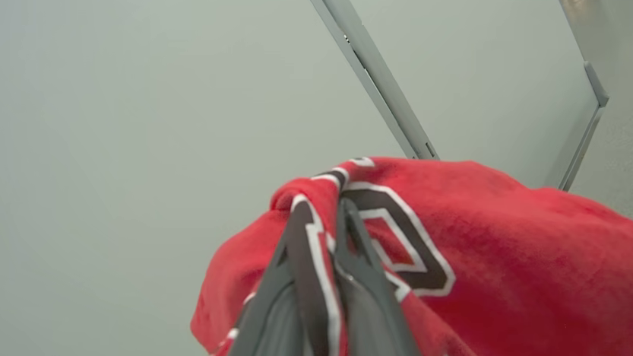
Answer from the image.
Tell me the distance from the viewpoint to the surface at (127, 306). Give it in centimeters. The camera is 43.0 cm from the surface at (127, 306).
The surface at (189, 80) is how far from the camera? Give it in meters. That's 0.515 m.
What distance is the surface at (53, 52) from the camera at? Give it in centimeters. Looks like 41.6 cm.
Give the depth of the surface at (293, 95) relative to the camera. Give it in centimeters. I'd say 61.7 cm.
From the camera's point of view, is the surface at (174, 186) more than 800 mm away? no
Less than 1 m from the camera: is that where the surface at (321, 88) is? yes
